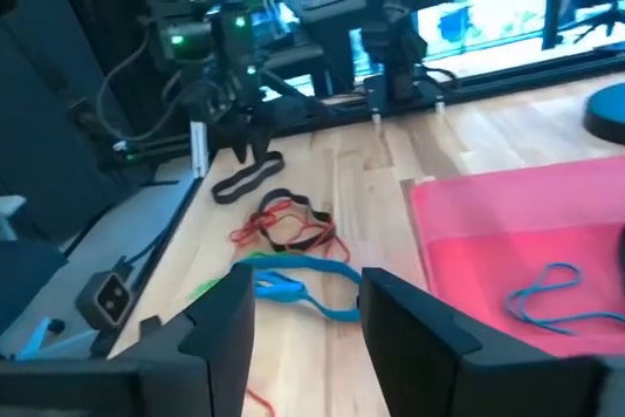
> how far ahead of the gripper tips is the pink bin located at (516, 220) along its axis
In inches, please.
~9.9 inches.
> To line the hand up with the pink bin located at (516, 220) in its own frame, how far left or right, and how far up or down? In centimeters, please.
Right: 23.0 centimeters / down: 8.4 centimeters.
